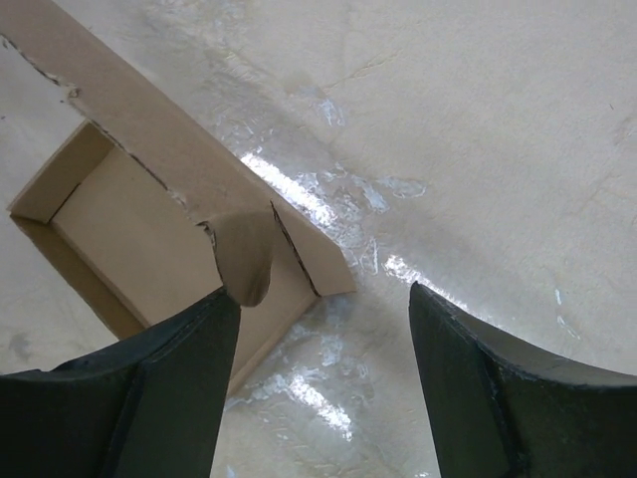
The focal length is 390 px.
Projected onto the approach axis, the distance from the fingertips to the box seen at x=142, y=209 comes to 123 millimeters.
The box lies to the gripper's left.
